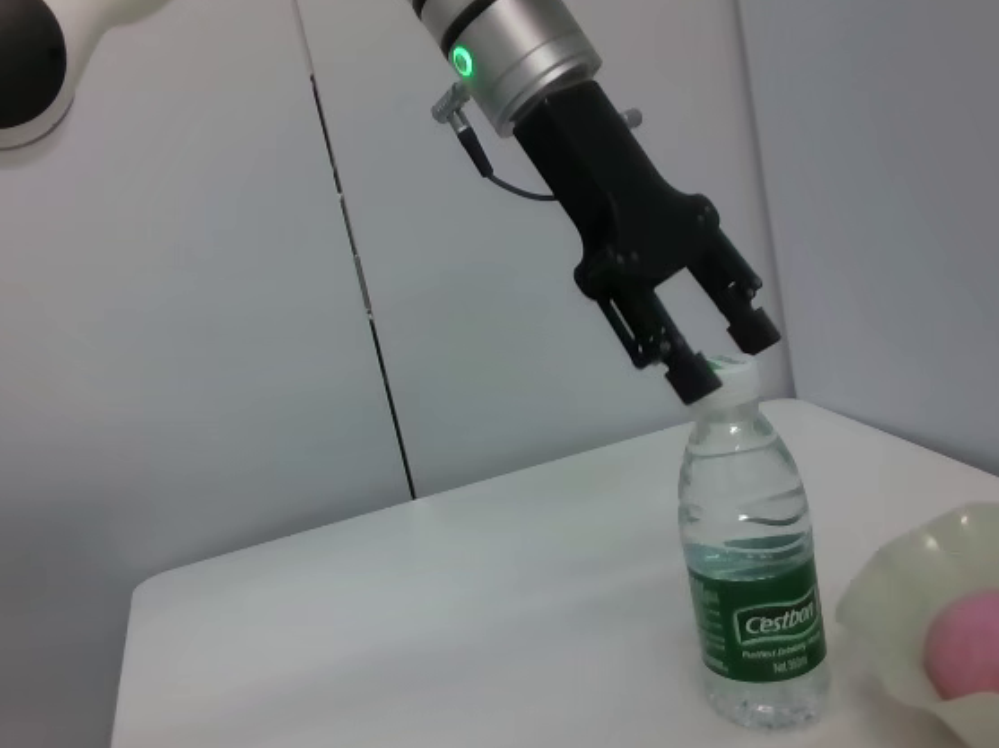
Can u tell how long the bottle is -> Roughly 181 mm
Teleop here, how wide is the bottle so I can set the jaws? -> Roughly 57 mm
